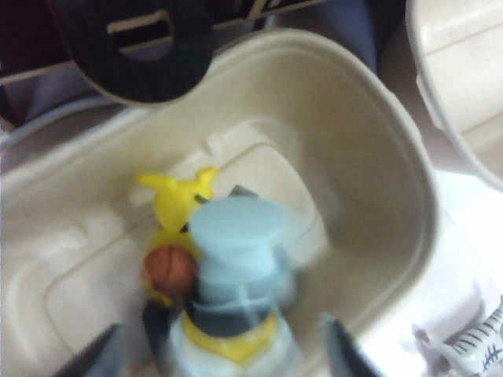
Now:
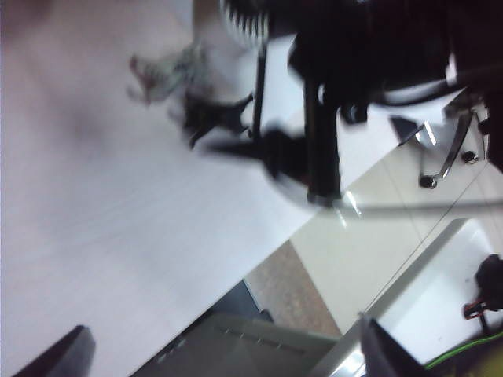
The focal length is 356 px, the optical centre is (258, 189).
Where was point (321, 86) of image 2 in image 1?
moved
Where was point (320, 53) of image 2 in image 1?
moved
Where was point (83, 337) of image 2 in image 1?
on the gripper
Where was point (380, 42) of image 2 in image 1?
moved
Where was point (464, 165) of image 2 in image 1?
out of view
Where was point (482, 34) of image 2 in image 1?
moved
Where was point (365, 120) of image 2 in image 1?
moved
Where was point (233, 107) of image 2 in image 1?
out of view
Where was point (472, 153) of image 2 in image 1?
out of view
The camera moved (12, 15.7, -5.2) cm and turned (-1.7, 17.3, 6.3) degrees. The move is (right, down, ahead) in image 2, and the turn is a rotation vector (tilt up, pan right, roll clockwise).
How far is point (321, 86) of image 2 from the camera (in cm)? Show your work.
Match in image 1: it moved, so can't triangulate
Depth by eye ≈ 19.4 cm
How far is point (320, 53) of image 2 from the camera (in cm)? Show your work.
Match in image 1: it moved, so can't triangulate
Depth by eye ≈ 19.1 cm
